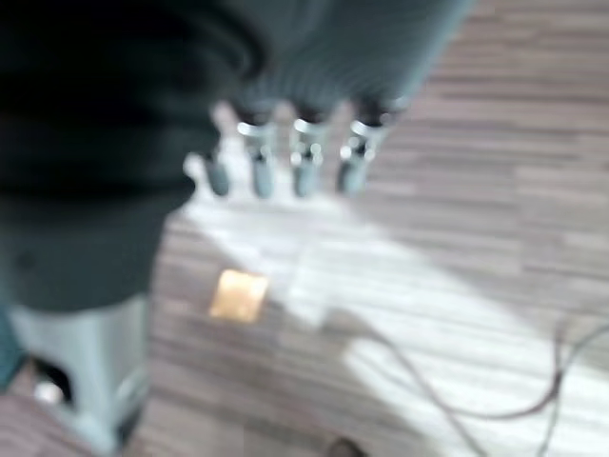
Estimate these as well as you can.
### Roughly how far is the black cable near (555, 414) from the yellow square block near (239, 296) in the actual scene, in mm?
470 millimetres.

